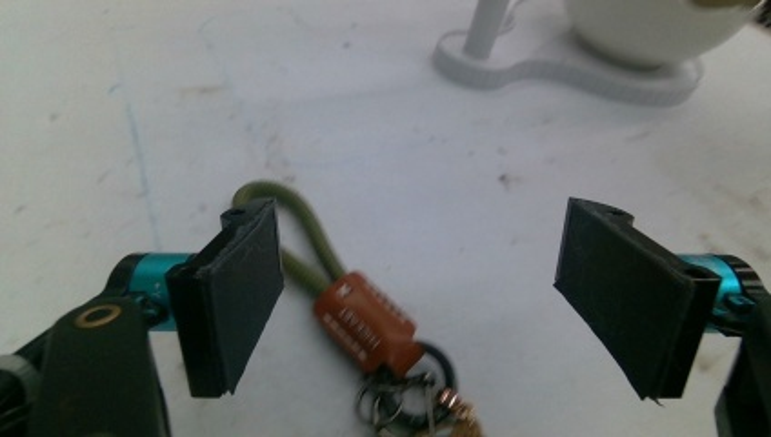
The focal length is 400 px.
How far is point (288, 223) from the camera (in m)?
0.177
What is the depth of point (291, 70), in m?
0.257
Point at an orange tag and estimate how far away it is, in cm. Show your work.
Location: (364, 323)
Edges: (330, 288), (409, 367)
Size in the image = √((409 − 330)² + (367 − 288)²) = 112 px
Real size ≈ 3.9 cm
Distance from the camera = focal length × real size ÷ size in the image = 400 × 3.9 ÷ 112 = 13.9 cm
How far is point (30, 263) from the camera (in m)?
0.145
